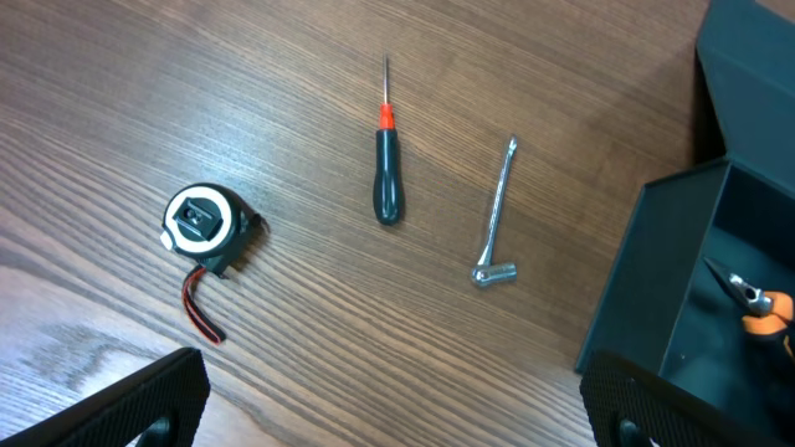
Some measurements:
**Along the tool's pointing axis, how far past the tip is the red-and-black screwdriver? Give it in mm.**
233 millimeters

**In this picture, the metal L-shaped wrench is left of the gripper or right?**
Right

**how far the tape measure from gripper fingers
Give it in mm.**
218 millimeters

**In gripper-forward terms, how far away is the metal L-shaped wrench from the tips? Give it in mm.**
232 millimeters

